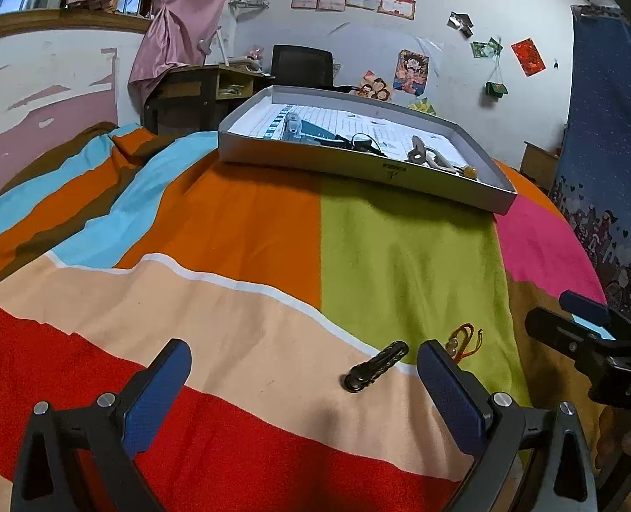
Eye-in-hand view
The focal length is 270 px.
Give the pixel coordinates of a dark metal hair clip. (375, 366)
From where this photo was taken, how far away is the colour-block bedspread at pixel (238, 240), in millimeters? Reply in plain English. The colour-block bedspread at pixel (238, 240) lies at roughly 208 mm from the camera.
